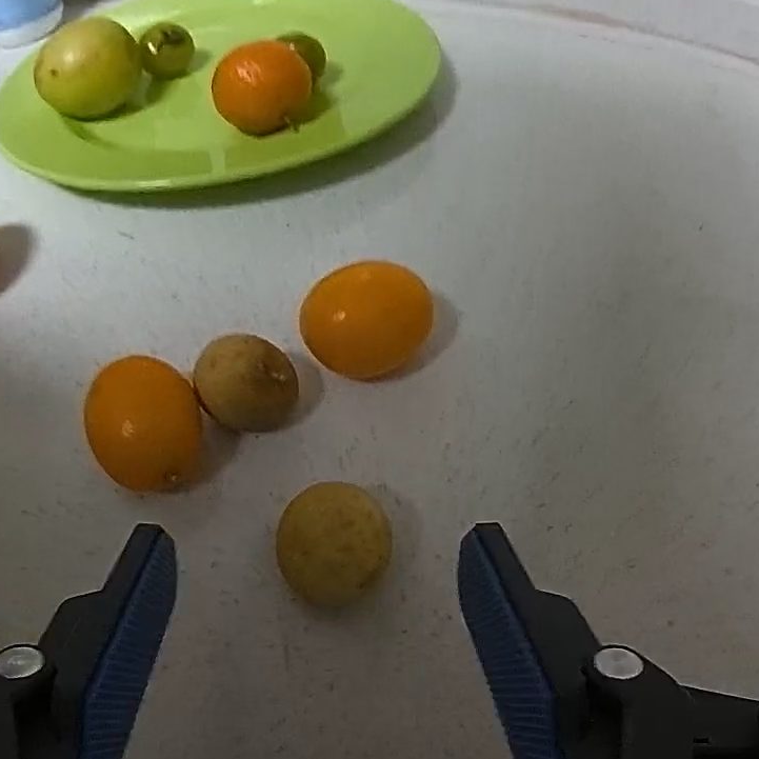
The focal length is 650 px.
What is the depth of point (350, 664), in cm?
14.0
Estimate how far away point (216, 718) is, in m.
0.13
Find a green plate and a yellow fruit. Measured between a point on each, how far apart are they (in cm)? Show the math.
Green plate: pixel (170, 139), depth ≈ 26.6 cm
Yellow fruit: pixel (334, 542), depth ≈ 13.7 cm
Difference in the image plane ≈ 15.1 cm
Depth difference = 26.6 - 13.7 = 12.9 cm
Total distance = √(difference in the image plane² + depth difference²) = √(15.1² + 12.9²) = 19.9 cm
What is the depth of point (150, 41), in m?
0.28
